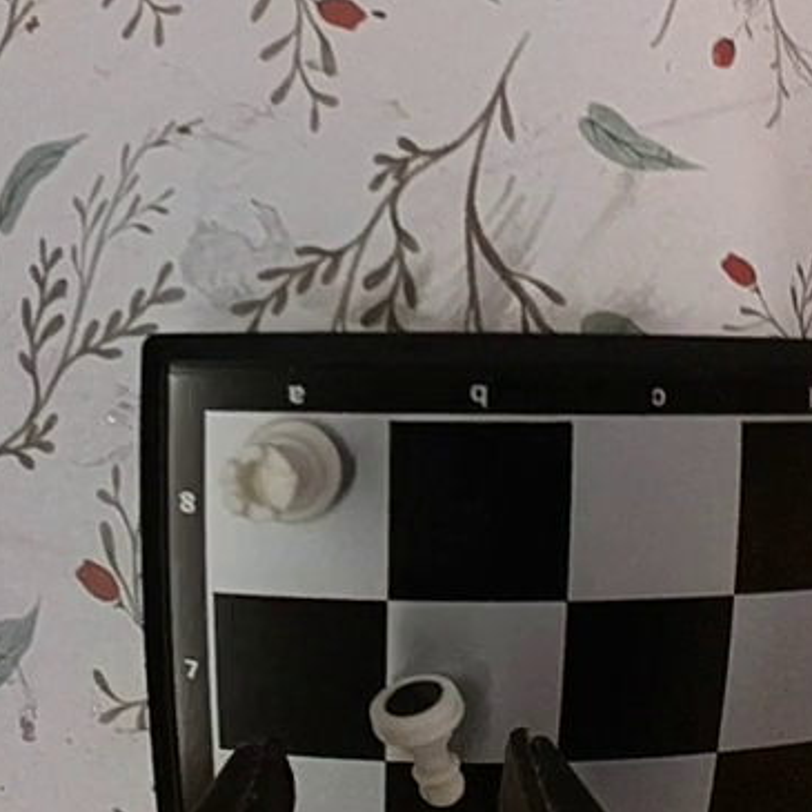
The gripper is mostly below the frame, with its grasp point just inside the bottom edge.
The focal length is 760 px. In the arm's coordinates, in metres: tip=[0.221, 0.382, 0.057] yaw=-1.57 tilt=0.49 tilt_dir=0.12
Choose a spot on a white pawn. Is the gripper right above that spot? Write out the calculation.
White pawn: at (423, 733)
Spot straight below the gripper: (401, 700)
Gap right in the picture ≈ 0.004 m
Gap up in the picture ≈ -0.006 m
Picture right, in the arm's axes = (cos(yaw), sin(yaw)) = (cos(-1.57), sin(-1.57)) = (0.001, -1.000)
Picture up, in the arm's axes = (-sin(yaw), cos(yaw)) = (1.000, 0.001)
Move = gap right · picture right + gap up · picture up = 0.004 · (0.001, -1.000) + (-0.006) · (1.000, 0.001) = (-0.006, -0.004) m
Target = tip + move = (0.221, 0.382) + (-0.006, -0.004) = (0.215, 0.378) m
Distance to move = √((-0.006)² + (-0.004)²) = 0.007 m
Lined up (within 0.02 m)? 0.007 < 0.02, so yes
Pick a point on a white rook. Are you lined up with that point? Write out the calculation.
White rook: at (285, 470)
Spot straight below the gripper: (401, 700)
Gap right in the picture ≈ -0.015 m
Gap up in the picture ≈ 0.041 m
Picture right, in the arm's axes = (cos(yaw), sin(yaw)) = (cos(-1.57), sin(-1.57)) = (0.001, -1.000)
Picture up, in the arm's axes = (-sin(yaw), cos(yaw)) = (1.000, 0.001)
Move = gap right · picture right + gap up · picture up = -0.015 · (0.001, -1.000) + 0.041 · (1.000, 0.001) = (0.041, 0.015) m
Target = tip + move = (0.221, 0.382) + (0.041, 0.015) = (0.262, 0.397) m
Distance to move = √(0.041² + 0.015²) = 0.044 m
Lined up (within 0.02 m)? 0.044 ≥ 0.02, so no
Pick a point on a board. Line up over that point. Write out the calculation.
Board: at (646, 517)
Spot straight below the gripper: (401, 700)
Gap right in the picture ≈ 0.043 m
Gap up in the picture ≈ 0.030 m
Picture right, in the arm's axes = (cos(yaw), sin(yaw)) = (cos(-1.57), sin(-1.57)) = (0.001, -1.000)
Picture up, in the arm's axes = (-sin(yaw), cos(yaw)) = (1.000, 0.001)
Move = gap right · picture right + gap up · picture up = 0.043 · (0.001, -1.000) + 0.030 · (1.000, 0.001) = (0.030, -0.043) m
Target = tip + move = (0.221, 0.382) + (0.030, -0.043) = (0.251, 0.339) m
Distance to move = √(0.030² + (-0.043)²) = 0.052 m
Lined up before moving (within 0.02 m)? 0.052 ≥ 0.02, so no
